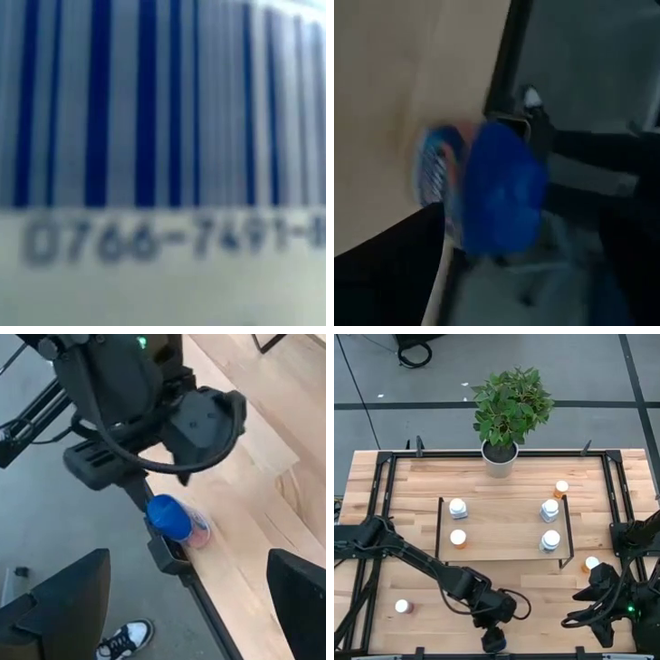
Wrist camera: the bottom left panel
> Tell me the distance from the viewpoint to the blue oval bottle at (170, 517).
about 0.413 metres
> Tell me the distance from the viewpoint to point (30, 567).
about 1.833 metres
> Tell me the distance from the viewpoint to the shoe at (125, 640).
about 1.361 metres
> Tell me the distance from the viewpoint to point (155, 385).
about 0.216 metres
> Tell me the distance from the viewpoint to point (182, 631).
about 1.314 metres
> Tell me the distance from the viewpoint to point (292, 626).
about 0.091 metres
